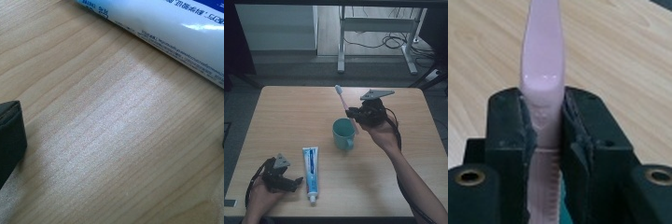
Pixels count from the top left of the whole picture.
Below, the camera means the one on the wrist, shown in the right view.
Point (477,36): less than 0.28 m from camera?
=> No.
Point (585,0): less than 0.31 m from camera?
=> No.
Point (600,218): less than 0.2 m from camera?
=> Yes.
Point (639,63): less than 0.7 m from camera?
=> Yes.
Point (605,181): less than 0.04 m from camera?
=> No.
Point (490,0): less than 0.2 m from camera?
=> No.
